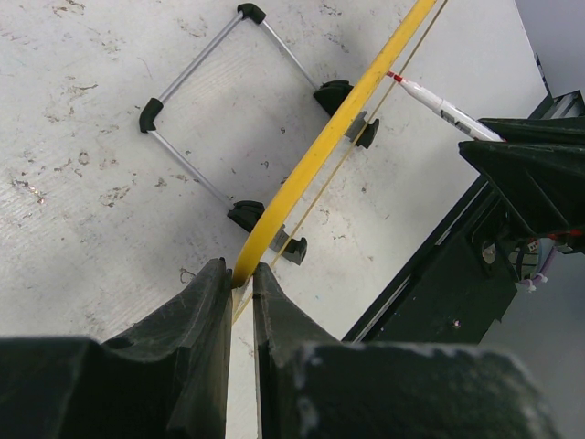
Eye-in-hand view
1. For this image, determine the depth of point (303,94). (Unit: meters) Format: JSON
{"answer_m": 0.370}
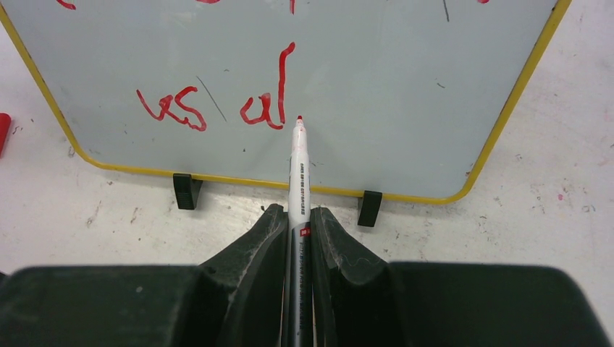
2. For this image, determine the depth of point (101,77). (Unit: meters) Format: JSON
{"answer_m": 0.196}
